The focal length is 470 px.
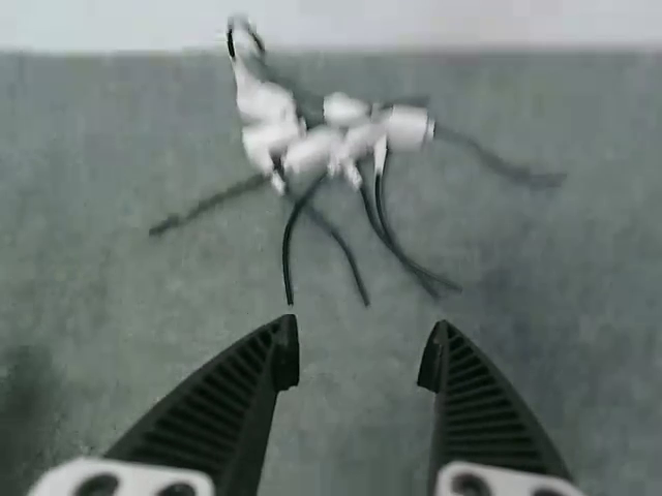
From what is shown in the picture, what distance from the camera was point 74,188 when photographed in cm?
41.3

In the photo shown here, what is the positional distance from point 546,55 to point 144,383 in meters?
0.490

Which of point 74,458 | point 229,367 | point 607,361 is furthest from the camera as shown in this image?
point 607,361

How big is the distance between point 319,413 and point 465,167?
0.250 meters

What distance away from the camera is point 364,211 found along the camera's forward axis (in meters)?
0.407

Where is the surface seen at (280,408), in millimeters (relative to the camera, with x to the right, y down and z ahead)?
(-44, 116, 338)

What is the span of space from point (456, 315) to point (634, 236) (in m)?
0.174

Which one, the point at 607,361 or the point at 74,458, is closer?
the point at 74,458

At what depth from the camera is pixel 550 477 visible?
0.074 metres

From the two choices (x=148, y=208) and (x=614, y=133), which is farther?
(x=614, y=133)

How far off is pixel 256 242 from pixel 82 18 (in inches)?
11.61

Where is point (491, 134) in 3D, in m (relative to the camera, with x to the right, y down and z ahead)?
(0.143, -0.108, 0.444)

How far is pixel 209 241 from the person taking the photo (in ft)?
1.288

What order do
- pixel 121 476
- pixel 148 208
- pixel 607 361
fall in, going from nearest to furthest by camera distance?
1. pixel 121 476
2. pixel 607 361
3. pixel 148 208

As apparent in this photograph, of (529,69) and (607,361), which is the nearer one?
(607,361)

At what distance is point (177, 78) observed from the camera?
471 millimetres

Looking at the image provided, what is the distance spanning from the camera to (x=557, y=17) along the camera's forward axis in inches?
18.32

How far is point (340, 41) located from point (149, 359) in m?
0.357

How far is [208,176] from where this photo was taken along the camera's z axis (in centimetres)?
42.1

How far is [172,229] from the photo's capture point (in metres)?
0.397

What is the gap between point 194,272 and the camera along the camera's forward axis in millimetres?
381

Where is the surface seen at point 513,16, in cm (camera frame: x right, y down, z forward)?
(17.0, -23.0, 46.3)
